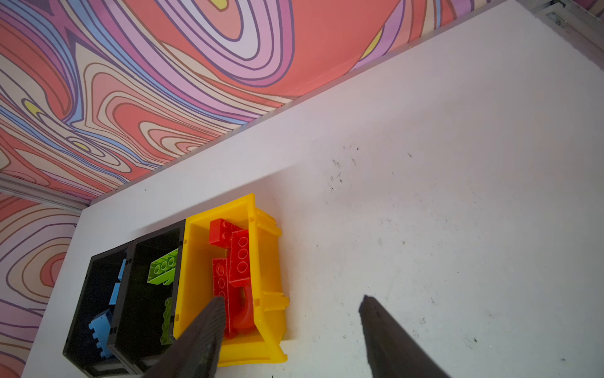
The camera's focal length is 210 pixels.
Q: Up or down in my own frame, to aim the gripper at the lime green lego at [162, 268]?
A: Down
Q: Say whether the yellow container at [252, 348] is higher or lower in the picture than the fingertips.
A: Lower
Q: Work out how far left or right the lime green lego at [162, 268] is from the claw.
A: Left: 20 cm
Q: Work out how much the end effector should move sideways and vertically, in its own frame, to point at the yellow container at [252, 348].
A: Left: 4 cm; down: 17 cm
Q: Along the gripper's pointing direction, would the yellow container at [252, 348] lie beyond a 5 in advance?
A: No
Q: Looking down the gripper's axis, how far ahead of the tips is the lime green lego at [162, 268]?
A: 19 cm
